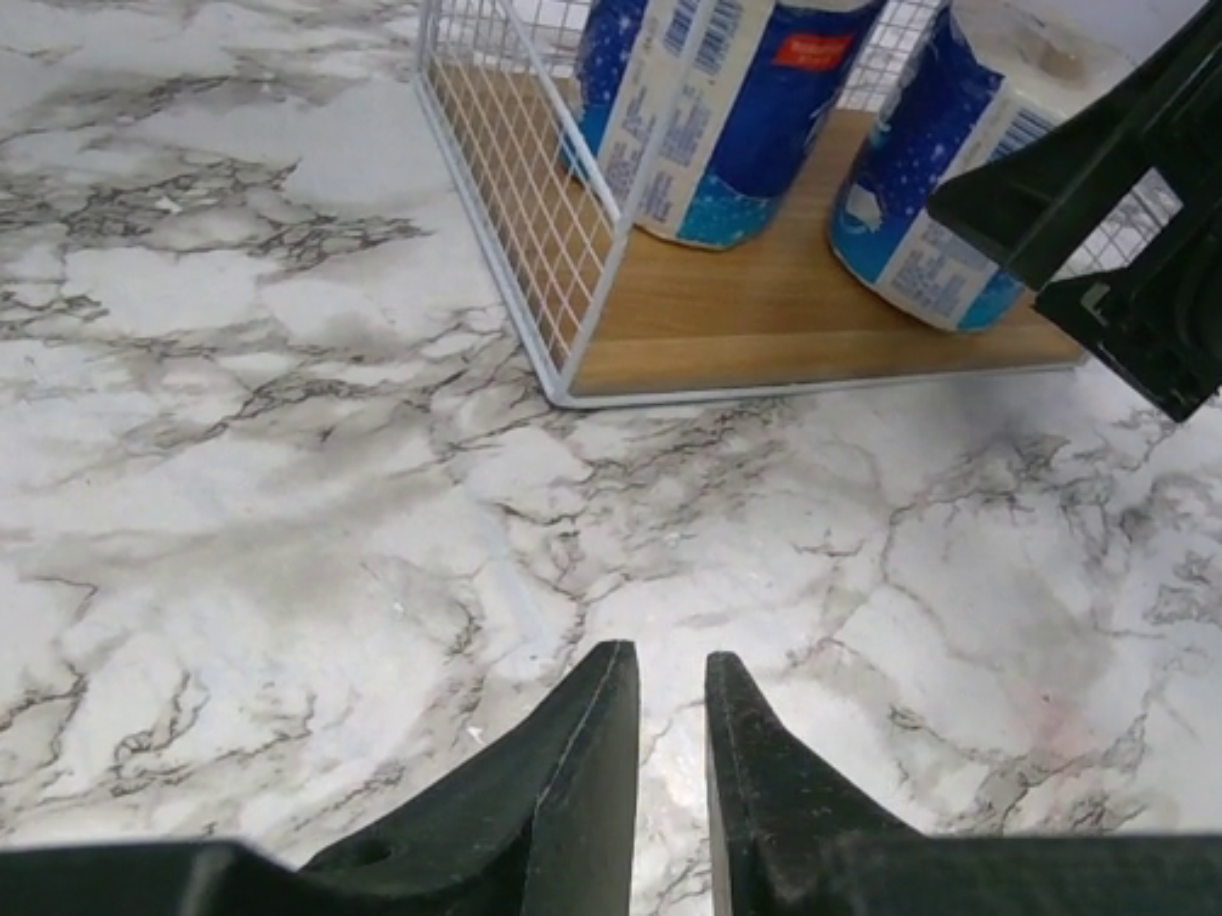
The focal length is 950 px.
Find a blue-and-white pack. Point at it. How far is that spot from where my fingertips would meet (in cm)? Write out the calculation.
Where the fingertips would meet: at (660, 676), depth ≈ 14.9 cm
Blue-and-white pack: at (783, 35), depth ≈ 33.4 cm
Ahead = object depth − fingertip depth = 33.4 − 14.9 = 18.5 cm
Right of the fingertips ≈ 3.5 cm
Down from the fingertips ≈ -20.3 cm
Straight-line distance = √(ahead² + right² + down²) = √(18.5² + 3.5² + (-20.3)²) = 27.7 cm
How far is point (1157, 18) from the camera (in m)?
0.67
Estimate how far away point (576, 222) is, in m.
0.39
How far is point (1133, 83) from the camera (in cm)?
29.9
